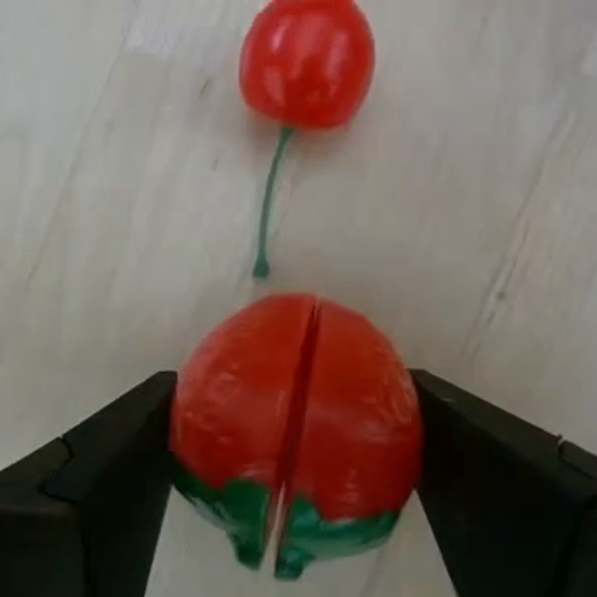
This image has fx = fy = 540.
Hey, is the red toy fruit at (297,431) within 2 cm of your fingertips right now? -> No.
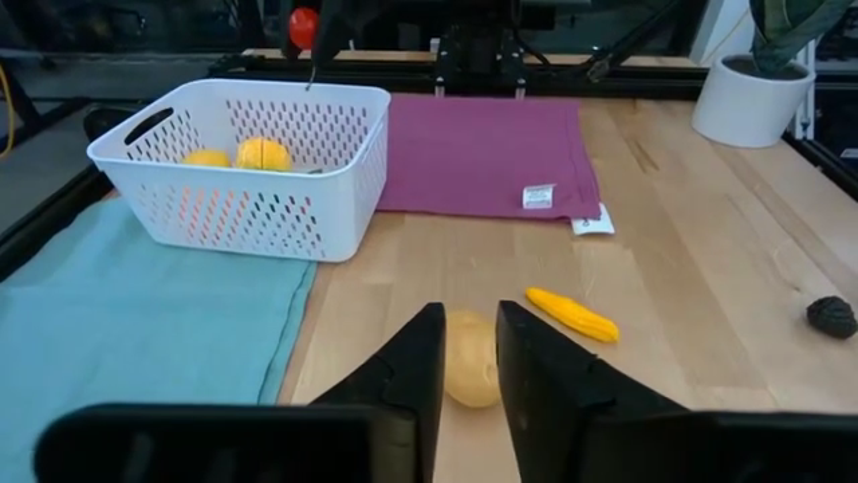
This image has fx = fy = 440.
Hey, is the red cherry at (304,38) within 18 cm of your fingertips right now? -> No.
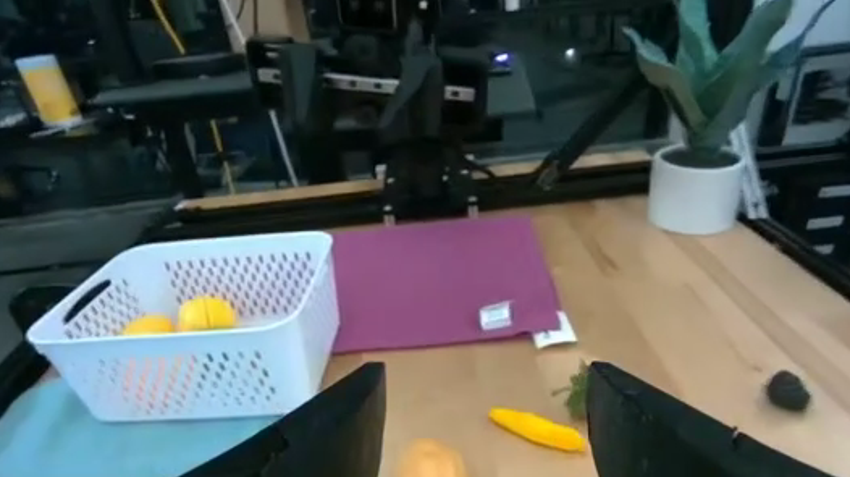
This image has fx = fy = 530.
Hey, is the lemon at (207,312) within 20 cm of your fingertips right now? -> No.
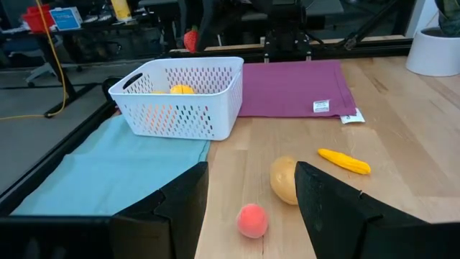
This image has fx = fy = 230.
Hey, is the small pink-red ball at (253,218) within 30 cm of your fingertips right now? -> Yes.
